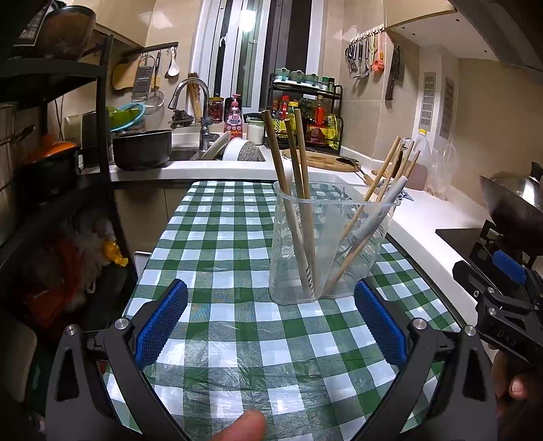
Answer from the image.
closest to lens, the spot at <153, 263> or the spot at <397, 224>: The spot at <153, 263>
distance camera to the spot at <325, 151>: 103 centimetres
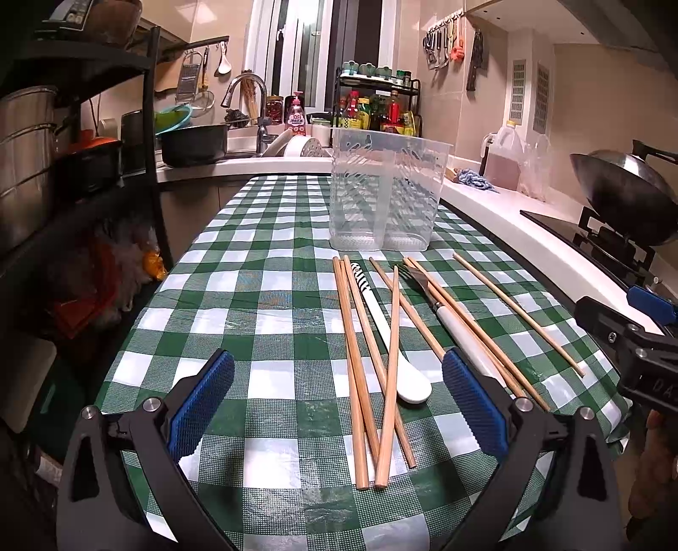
closest to lens, the spot at <314, 97> or the spot at <536, 385>: The spot at <536, 385>
distance camera to the spot at <515, 359>: 18 centimetres
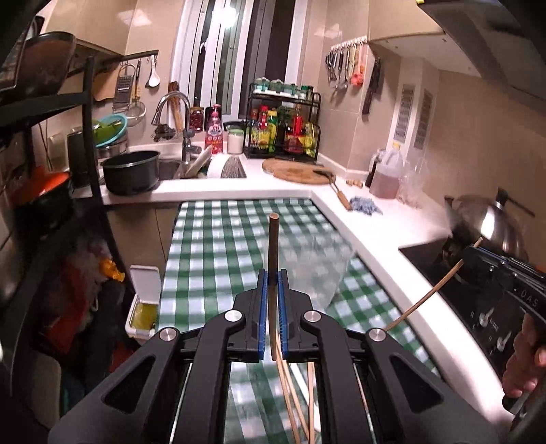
closest to lens, the spot at <326, 303> or the spot at <258, 190>: The spot at <326, 303>
distance camera to the spot at <120, 270>: 72 centimetres
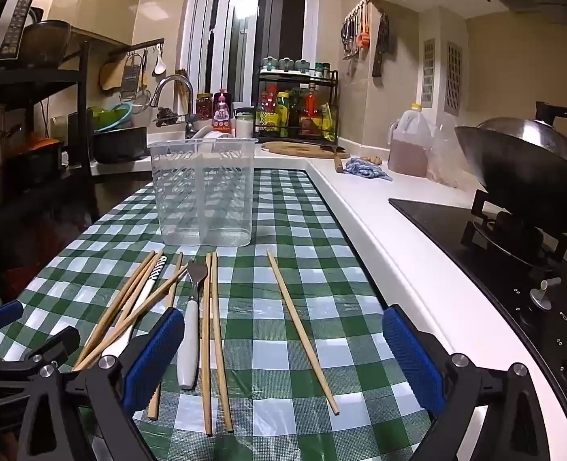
closest to lens, the spot at <289, 174> or the spot at <374, 186>: The spot at <374, 186>
distance camera to the spot at <229, 363>: 19 centimetres
